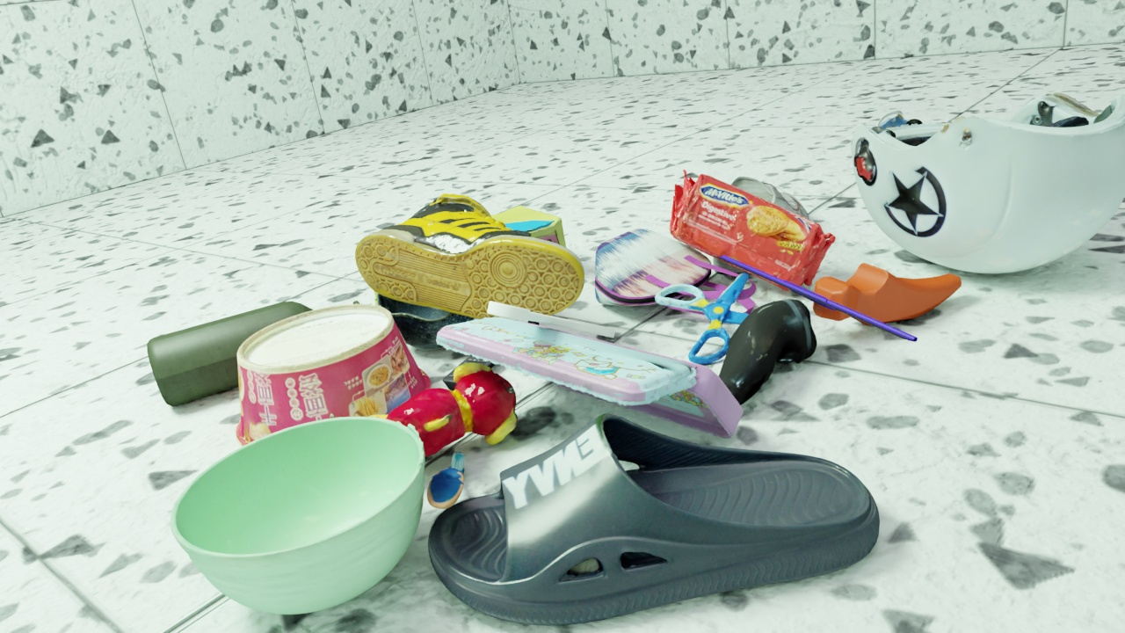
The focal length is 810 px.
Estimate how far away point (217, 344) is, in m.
0.789
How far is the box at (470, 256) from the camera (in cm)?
96.8
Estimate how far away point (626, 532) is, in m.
0.429
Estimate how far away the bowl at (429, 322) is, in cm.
83.8
